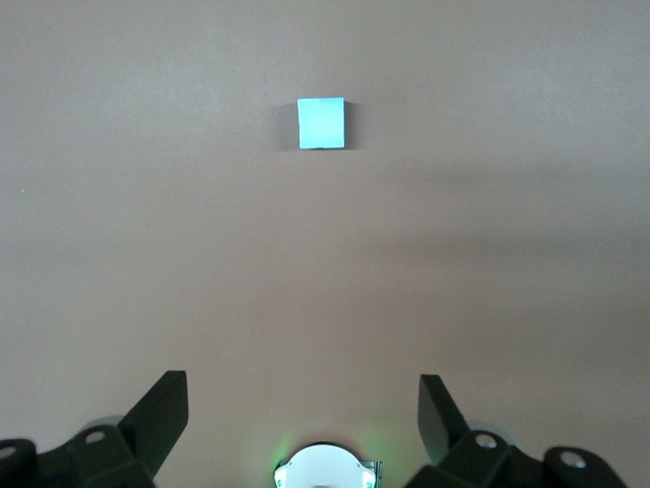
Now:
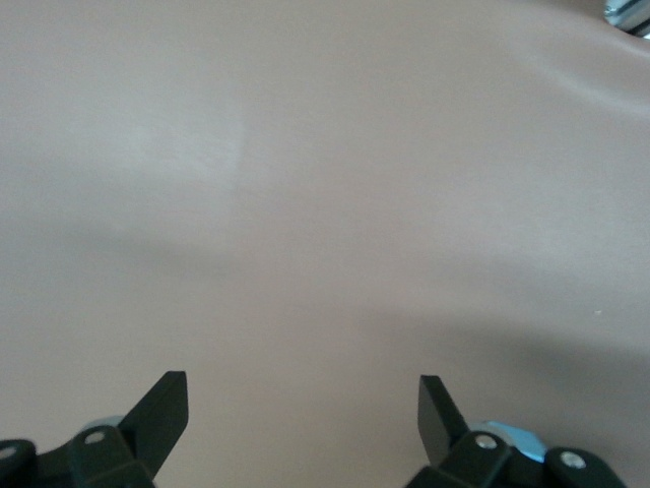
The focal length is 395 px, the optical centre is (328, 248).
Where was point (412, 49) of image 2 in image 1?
out of view
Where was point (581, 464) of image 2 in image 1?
on the gripper
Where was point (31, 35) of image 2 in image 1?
out of view
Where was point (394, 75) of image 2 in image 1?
out of view
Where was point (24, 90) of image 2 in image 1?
[187, 41]
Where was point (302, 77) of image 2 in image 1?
out of view
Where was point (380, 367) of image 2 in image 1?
[553, 217]
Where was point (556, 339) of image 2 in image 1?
out of view
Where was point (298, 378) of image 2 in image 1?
[482, 244]
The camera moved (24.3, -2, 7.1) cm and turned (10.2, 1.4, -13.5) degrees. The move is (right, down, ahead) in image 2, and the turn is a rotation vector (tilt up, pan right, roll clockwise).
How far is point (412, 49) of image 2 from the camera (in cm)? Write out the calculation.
Match in image 1: out of view, so can't triangulate
Depth by eye ≈ 46.6 cm
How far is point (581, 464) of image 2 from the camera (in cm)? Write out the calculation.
Match in image 1: it moves with the camera, so can't triangulate
Depth by eye ≈ 9.3 cm
